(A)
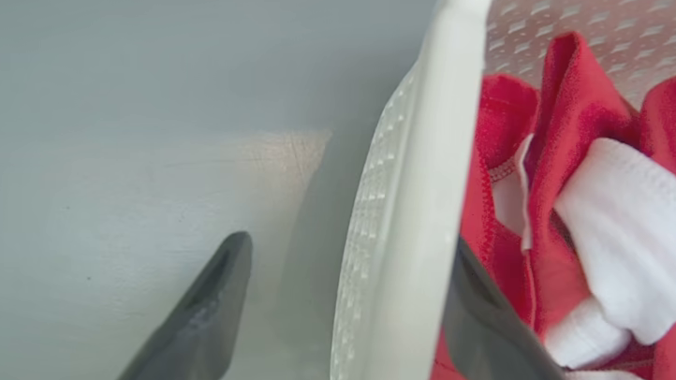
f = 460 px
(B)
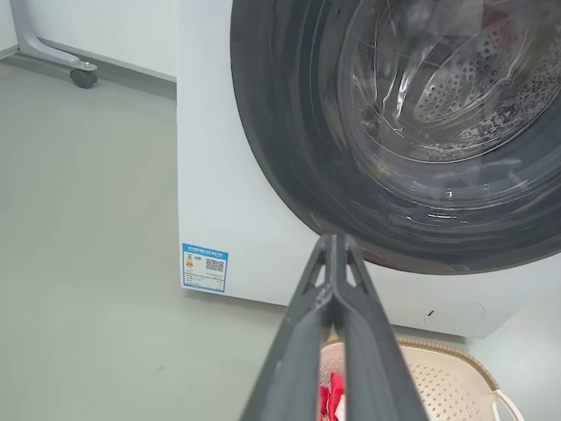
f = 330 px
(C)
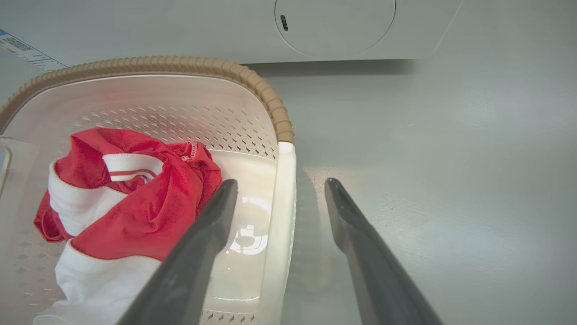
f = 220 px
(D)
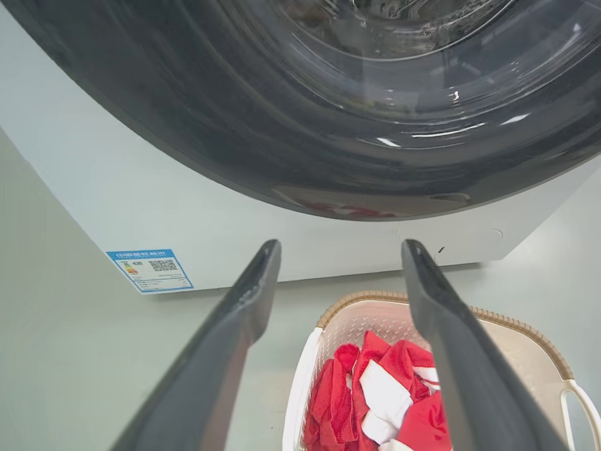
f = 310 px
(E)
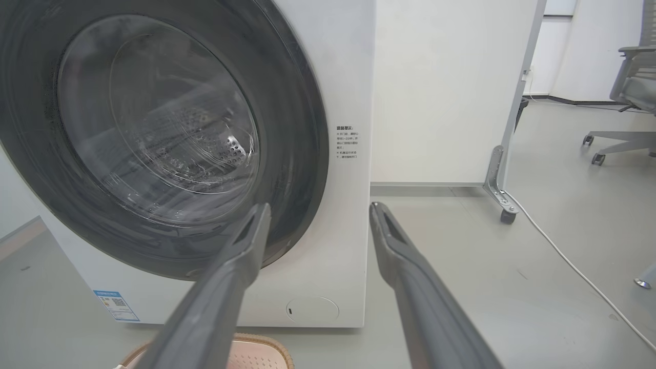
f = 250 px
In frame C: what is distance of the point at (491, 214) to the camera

roughly 22.8 cm

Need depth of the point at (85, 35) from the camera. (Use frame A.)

roughly 20.5 cm

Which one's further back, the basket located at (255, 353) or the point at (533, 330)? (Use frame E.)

the point at (533, 330)

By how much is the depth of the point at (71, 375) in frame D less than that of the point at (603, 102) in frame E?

201.1 cm

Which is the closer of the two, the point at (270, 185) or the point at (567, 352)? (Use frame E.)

the point at (270, 185)

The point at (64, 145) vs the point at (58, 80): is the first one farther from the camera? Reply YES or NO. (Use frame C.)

YES

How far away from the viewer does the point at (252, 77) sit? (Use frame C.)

roughly 14.6 cm

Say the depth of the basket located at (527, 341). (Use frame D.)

roughly 29.4 cm

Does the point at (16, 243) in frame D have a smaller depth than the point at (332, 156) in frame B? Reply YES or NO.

NO

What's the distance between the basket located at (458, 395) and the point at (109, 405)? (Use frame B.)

roughly 47.3 cm

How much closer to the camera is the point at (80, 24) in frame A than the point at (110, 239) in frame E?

22.5 cm

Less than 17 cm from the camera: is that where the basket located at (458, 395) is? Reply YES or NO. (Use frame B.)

NO

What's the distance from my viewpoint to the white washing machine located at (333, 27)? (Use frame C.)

roughly 22.7 cm

